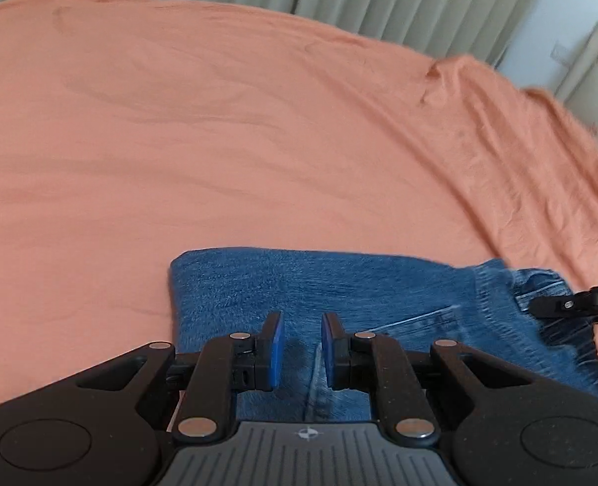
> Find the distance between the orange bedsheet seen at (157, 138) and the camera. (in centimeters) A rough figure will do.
Roughly 31 centimeters from the viewpoint.
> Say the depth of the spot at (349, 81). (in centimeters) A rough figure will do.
That's 51 centimeters.
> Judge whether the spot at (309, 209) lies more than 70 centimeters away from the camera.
No
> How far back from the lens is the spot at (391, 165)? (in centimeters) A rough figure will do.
Close to 38 centimeters.
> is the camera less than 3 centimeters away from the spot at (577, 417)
No
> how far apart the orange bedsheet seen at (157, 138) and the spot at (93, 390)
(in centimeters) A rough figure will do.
About 29 centimeters apart.
